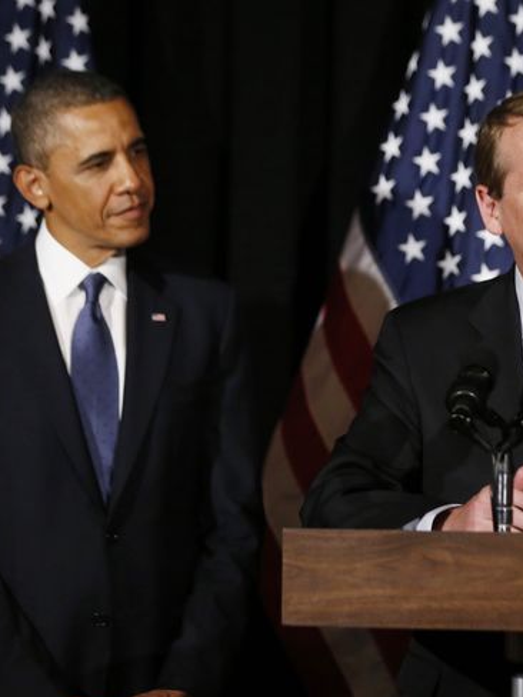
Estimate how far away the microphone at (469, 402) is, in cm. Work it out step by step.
Edge pixels: (474, 363), (462, 432)
Physical size across the view ≈ 10.4 cm
Size in the image = √((474 - 462)² + (432 - 363)²) = 70 px
Focal length ≈ 3330 px
Depth = focal length × physical size / size in the image = 3330 × 10.4 / 70 = 494.7 cm
